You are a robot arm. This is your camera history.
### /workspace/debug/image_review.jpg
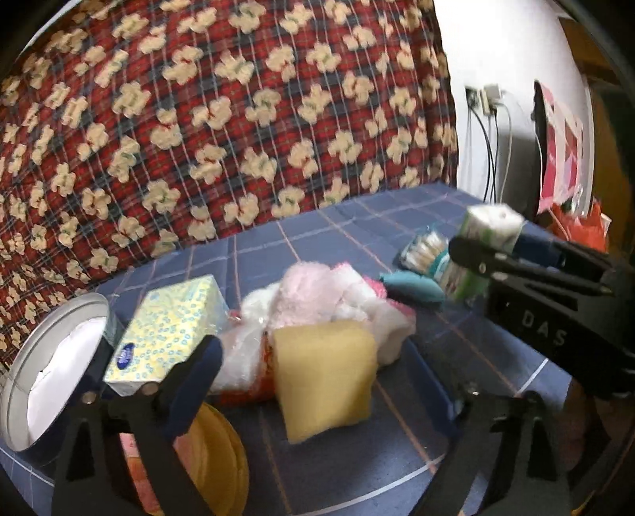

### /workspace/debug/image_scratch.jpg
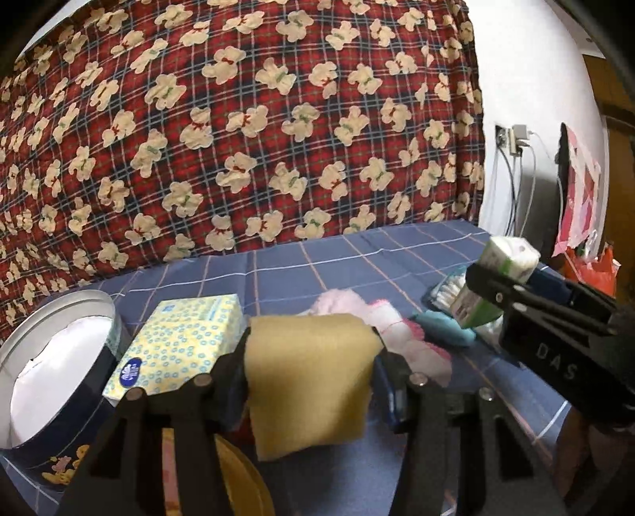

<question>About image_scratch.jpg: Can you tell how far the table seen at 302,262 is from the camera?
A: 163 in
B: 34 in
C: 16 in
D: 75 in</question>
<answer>C</answer>
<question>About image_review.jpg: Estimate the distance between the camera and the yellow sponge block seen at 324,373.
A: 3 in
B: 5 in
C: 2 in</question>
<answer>B</answer>
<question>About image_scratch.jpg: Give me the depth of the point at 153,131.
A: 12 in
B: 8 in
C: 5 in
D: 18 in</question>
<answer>A</answer>
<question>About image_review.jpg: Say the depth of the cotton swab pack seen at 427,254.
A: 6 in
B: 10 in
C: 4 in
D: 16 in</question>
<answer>B</answer>
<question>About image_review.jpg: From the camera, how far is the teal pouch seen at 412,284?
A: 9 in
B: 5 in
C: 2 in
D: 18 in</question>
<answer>A</answer>
